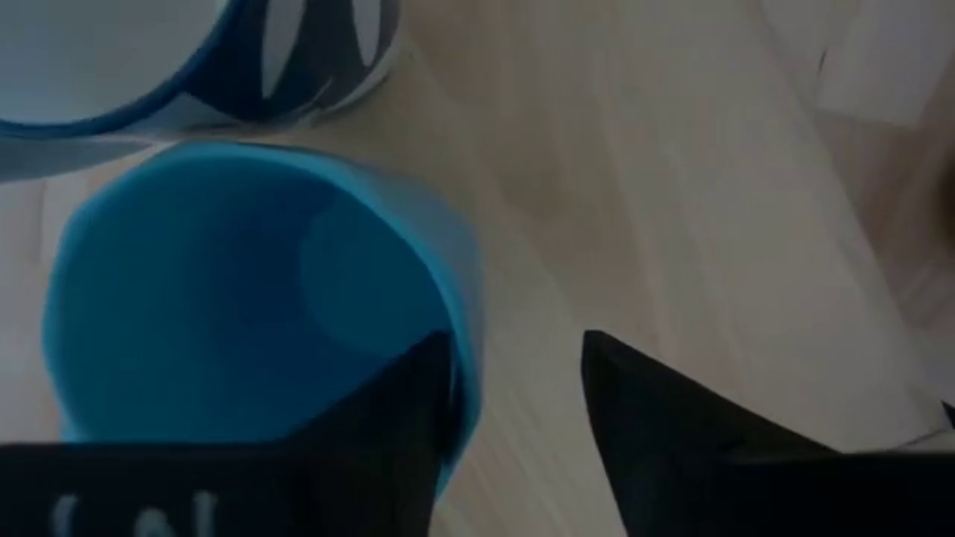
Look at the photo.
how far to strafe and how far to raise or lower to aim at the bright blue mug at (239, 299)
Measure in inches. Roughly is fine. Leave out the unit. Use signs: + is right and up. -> [-3, 0]
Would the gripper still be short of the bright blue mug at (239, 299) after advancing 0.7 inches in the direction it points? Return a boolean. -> True
